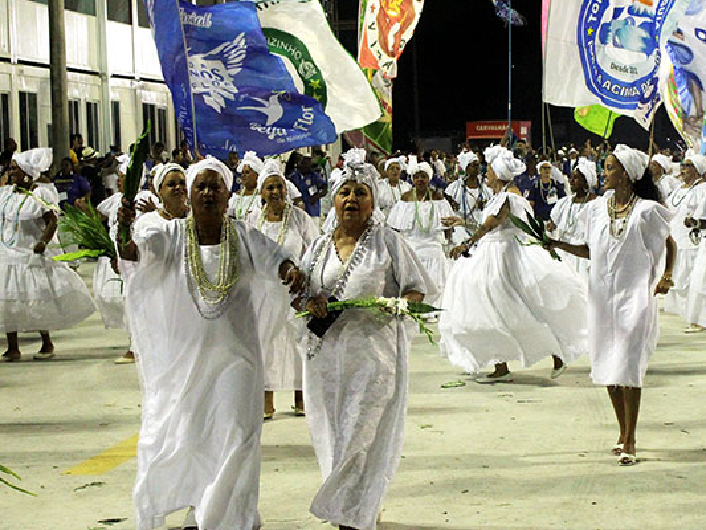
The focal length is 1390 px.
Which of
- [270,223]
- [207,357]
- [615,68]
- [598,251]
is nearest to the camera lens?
[207,357]

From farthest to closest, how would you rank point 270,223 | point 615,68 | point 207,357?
point 615,68, point 270,223, point 207,357

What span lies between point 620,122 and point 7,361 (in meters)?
57.7

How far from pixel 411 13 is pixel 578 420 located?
1316 cm

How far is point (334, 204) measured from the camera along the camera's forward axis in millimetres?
7396

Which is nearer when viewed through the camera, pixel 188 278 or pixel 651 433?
pixel 188 278

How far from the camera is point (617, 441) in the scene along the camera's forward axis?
9.17 metres

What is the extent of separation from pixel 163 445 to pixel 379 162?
18.3 m

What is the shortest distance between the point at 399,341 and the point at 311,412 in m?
0.58

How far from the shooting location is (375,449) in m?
6.99

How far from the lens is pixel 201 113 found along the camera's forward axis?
9.55 meters

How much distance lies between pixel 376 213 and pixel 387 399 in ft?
3.59

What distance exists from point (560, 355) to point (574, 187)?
2471 mm

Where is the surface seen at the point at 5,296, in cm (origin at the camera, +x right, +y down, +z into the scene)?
(-343, 30, 1404)

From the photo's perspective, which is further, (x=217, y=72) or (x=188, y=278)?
(x=217, y=72)

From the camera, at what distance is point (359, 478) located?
6882mm

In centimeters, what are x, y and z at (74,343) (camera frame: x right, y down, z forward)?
(-306, 87, 1560)

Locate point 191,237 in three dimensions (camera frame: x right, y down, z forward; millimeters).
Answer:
(-819, -139, 7127)

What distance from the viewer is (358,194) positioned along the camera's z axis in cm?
730

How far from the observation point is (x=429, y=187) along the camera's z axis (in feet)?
57.3

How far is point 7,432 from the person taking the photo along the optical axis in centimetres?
1026

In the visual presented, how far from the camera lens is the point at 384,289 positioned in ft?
23.6

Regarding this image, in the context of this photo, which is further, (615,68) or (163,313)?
(615,68)
